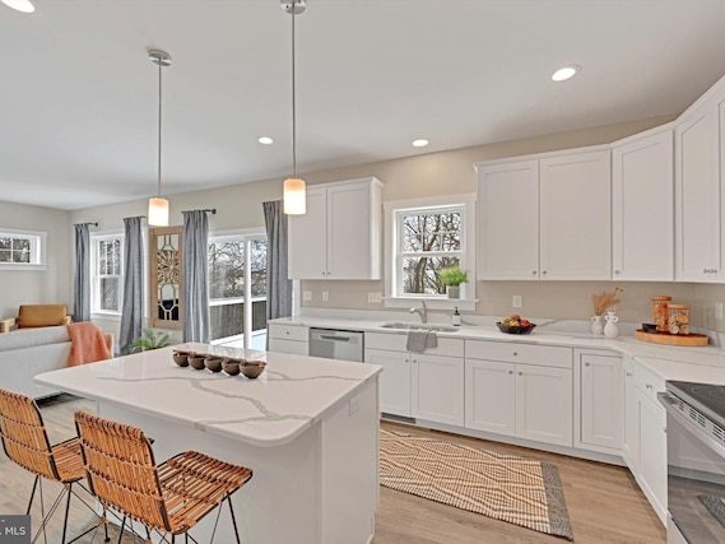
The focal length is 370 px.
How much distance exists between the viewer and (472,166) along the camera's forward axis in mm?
3755

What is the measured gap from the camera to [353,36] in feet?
6.66

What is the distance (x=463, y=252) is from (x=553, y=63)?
1880 mm

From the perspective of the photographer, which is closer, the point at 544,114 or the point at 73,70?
the point at 73,70

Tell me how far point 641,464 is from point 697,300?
1.41 metres

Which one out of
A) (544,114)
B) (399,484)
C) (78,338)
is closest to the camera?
(399,484)

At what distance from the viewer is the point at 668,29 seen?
203 cm

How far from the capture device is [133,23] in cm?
187

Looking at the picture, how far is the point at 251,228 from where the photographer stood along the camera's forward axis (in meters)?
4.99

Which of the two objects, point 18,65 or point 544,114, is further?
point 544,114

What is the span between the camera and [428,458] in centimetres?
287

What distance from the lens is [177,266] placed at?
18.6 feet

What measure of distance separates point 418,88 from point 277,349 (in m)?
2.90

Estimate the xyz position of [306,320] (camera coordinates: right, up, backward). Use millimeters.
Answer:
(-647, -554, -4179)

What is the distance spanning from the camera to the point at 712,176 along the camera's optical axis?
7.23 ft

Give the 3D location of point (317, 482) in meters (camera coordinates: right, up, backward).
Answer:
(-0.18, -0.84, -1.47)

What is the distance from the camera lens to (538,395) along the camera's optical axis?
293 centimetres

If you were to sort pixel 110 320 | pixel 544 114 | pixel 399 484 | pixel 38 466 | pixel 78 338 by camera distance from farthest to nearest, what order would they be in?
1. pixel 110 320
2. pixel 78 338
3. pixel 544 114
4. pixel 399 484
5. pixel 38 466

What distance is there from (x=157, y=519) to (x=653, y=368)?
99.8 inches

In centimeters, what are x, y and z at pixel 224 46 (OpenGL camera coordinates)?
(-79, 130, -209)

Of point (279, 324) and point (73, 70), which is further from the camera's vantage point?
point (279, 324)

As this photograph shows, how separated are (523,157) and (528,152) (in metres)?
0.34

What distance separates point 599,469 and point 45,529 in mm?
3582
